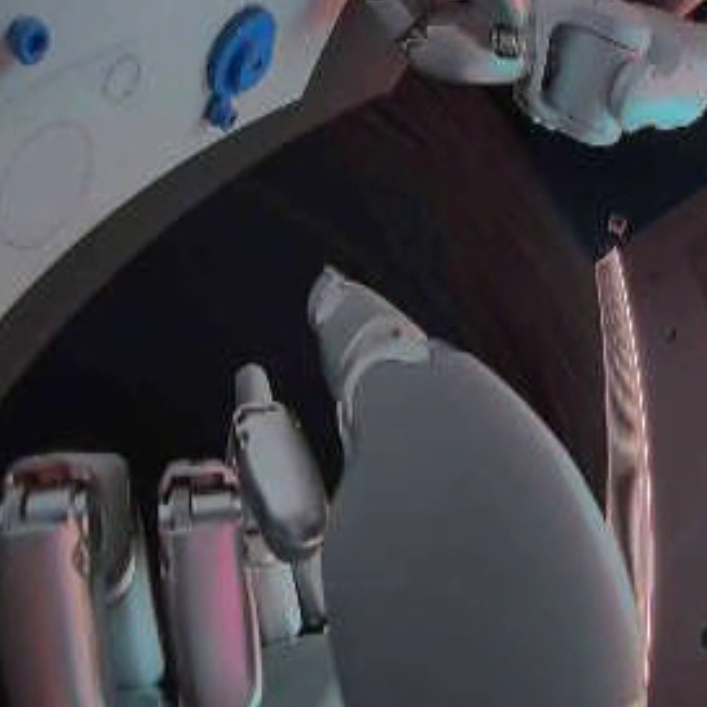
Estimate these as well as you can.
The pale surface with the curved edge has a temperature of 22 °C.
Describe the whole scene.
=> A grey robotic hand with jointed fingers fills the lower part of the view, and another piece of pale robotic hardware is at the upper right. A pale surface with a curved edge and a few blue parts on it is at the upper left. The area between them is dark, and a shiny, narrow strip runs down the right side.
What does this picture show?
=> It shows a robot's grey mechanical hand over a dark area, with a pale surface holding blue parts at the upper left and more robotic hardware at the upper right.
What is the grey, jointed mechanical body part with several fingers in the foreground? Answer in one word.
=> Hand
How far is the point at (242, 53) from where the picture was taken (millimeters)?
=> 212 millimetres
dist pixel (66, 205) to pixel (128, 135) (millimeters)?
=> 52 millimetres
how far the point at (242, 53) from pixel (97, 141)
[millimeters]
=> 109 millimetres
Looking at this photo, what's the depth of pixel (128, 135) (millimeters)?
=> 185 millimetres
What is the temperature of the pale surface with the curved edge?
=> 22 °C
